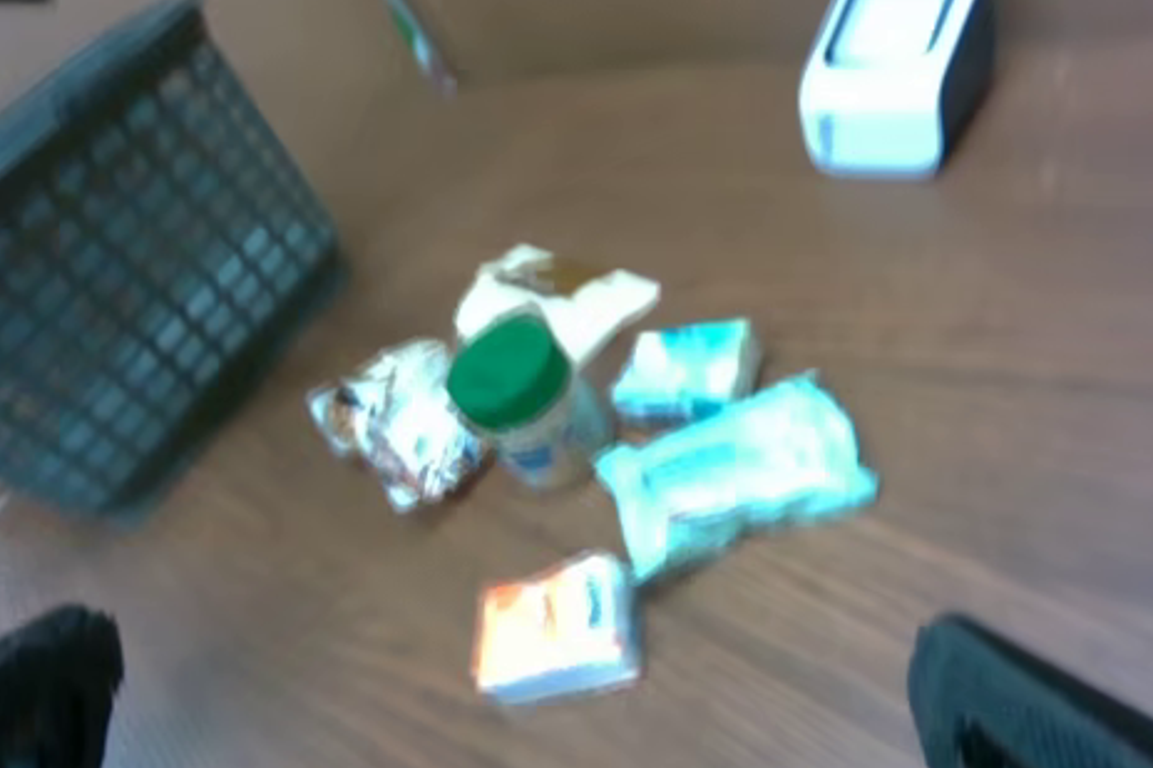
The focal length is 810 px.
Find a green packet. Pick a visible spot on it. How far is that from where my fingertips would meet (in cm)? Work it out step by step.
Where the fingertips would meet: pixel (527, 650), depth ≈ 9.5 cm
Green packet: pixel (749, 470), depth ≈ 37.9 cm
Forward = object depth - fingertip depth = 37.9 - 9.5 = 28.4 cm
Right of the fingertips ≈ 10.3 cm
Down from the fingertips ≈ 2.0 cm
Distance = sqrt(forward^2 + right^2 + down^2) = sqrt(28.4^2 + 10.3^2 + 2.0^2) = 30.3 cm
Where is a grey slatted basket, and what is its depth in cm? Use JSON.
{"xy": [48, 319], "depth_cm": 60.0}
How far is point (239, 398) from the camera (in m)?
0.73
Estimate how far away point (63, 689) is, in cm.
8.2
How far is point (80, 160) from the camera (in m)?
0.59
